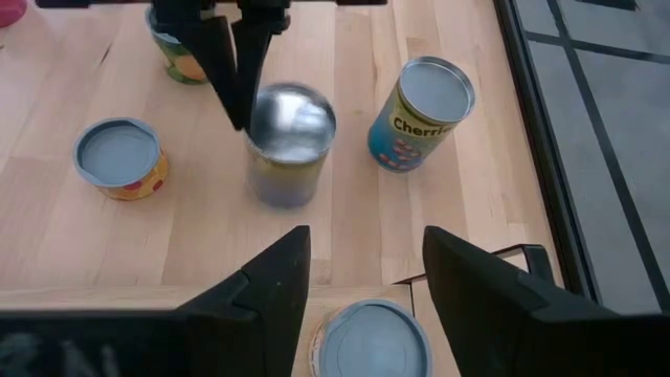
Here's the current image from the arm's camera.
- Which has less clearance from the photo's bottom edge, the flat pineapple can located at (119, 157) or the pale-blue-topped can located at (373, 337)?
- The pale-blue-topped can
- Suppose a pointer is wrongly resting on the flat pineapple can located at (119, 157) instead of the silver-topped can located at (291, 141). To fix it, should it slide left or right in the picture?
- Right
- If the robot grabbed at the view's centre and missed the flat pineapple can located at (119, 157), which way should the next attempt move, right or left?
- Left
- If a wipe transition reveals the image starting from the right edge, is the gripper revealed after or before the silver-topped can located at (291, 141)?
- Before
